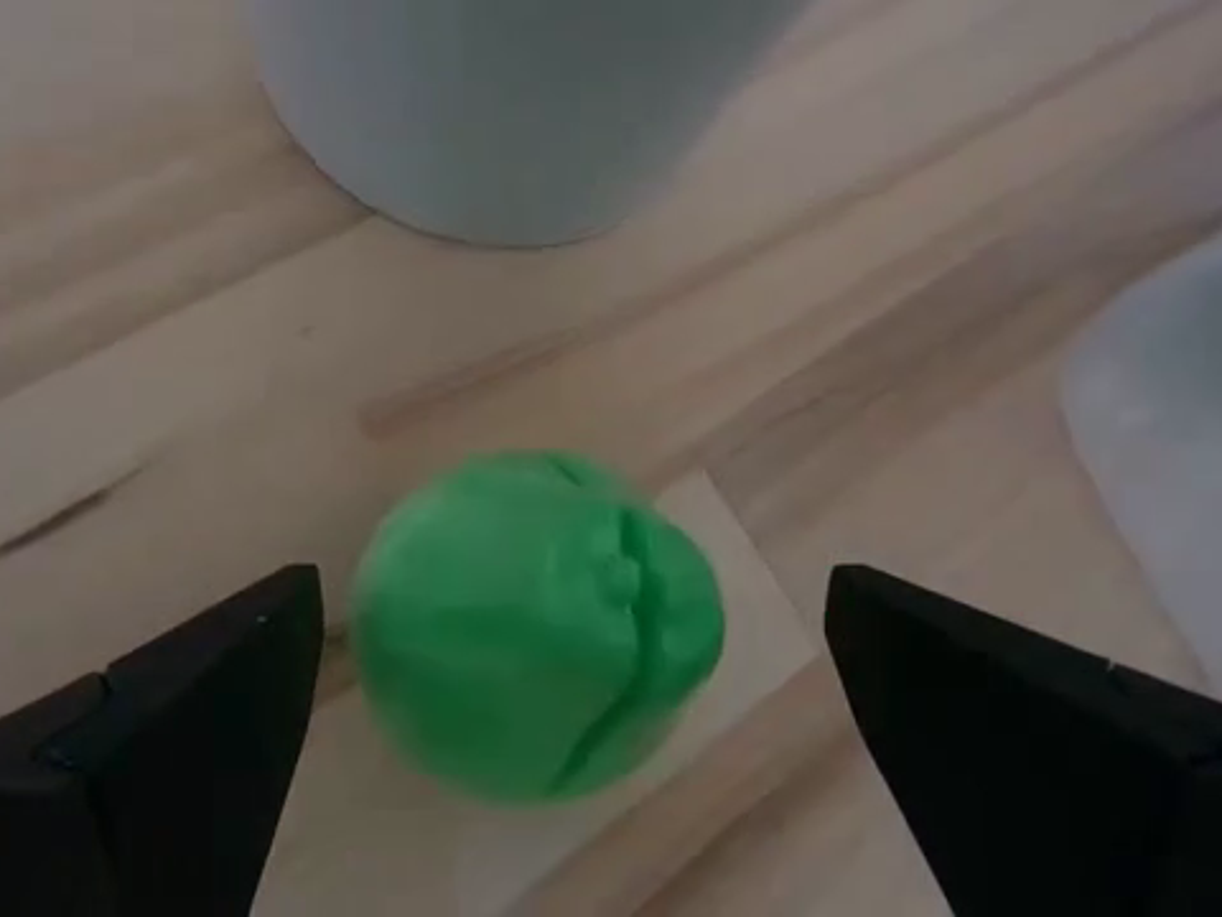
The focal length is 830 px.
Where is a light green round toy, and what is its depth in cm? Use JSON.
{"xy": [538, 625], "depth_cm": 9.8}
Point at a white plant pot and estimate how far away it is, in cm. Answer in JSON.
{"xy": [500, 103], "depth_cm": 11.9}
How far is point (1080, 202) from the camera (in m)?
0.198
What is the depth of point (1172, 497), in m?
0.183
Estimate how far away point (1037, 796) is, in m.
0.071
